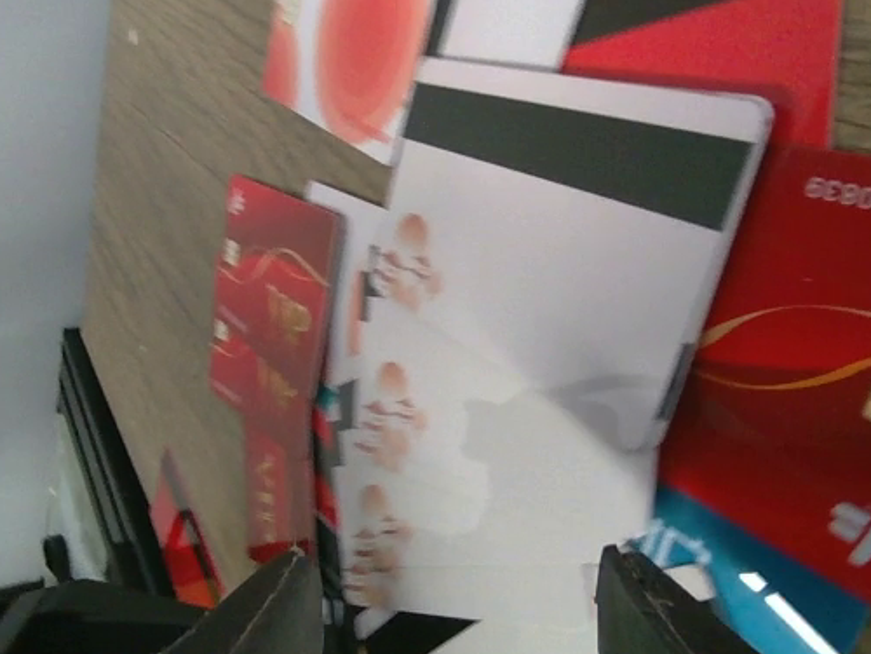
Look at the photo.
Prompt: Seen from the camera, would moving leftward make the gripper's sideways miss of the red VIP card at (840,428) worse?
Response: Yes.

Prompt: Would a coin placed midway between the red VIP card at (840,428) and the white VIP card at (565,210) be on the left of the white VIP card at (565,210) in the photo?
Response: No.

